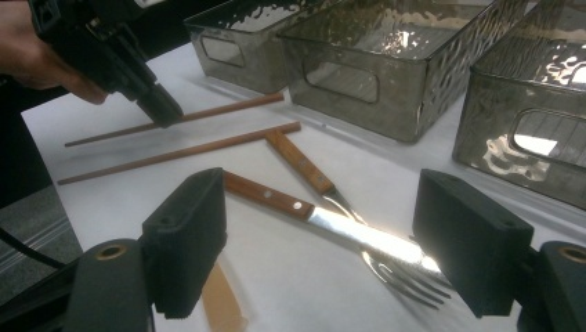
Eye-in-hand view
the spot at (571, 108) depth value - 16 cm
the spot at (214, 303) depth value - 18 cm
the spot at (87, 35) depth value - 23 cm
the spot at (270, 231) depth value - 22 cm
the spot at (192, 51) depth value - 52 cm
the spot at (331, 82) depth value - 28 cm
